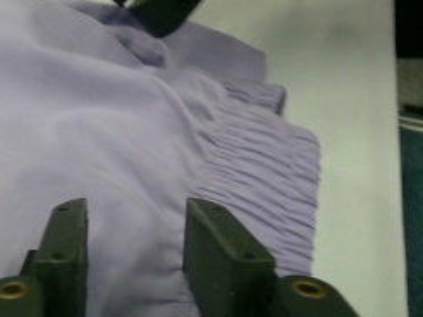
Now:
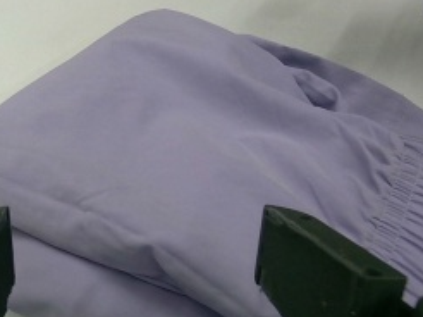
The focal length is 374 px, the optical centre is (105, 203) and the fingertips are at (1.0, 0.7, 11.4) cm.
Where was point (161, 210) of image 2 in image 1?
out of view
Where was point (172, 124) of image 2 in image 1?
out of view
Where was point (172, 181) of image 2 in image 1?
out of view
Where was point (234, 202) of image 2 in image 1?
[40, 208]
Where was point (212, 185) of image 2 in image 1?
[17, 192]
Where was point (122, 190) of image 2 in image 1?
out of view
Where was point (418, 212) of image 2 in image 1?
[244, 170]
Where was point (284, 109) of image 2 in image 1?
[99, 78]
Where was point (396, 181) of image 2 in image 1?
[221, 139]
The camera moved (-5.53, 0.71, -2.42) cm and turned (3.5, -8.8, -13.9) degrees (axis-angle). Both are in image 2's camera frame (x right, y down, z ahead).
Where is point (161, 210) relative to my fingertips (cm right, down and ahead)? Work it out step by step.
Same point in image 1: out of view, so can't triangulate
Estimated depth ≈ 14.6 cm
Right of the camera = (x - centre x) × depth / focal length = (161 - 105) × 14.6 / 374 = 2.2 cm
Down from the camera = (y - centre y) × depth / focal length = (210 - 203) × 14.6 / 374 = 0.3 cm
From the fingertips = (right, down, depth) - fingertips = (2.2, 0.3, 14.6) - (1.0, 0.7, 11.4) = (1.2, -0.4, 3.2) cm
Would closing now pinch that exact spot? no
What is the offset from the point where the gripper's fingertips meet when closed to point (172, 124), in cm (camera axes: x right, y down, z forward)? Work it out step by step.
Same point in image 1: out of view, so can't triangulate
Estimated depth ≈ 18.6 cm
Right of the camera = (x - centre x) × depth / focal length = (172 - 105) × 18.6 / 374 = 3.3 cm
Down from the camera = (y - centre y) × depth / focal length = (124 - 203) × 18.6 / 374 = -3.9 cm
From the fingertips = (right, down, depth) - fingertips = (3.3, -3.9, 18.6) - (1.0, 0.7, 11.4) = (2.3, -4.6, 7.2) cm
Would closing now pinch that exact spot? no
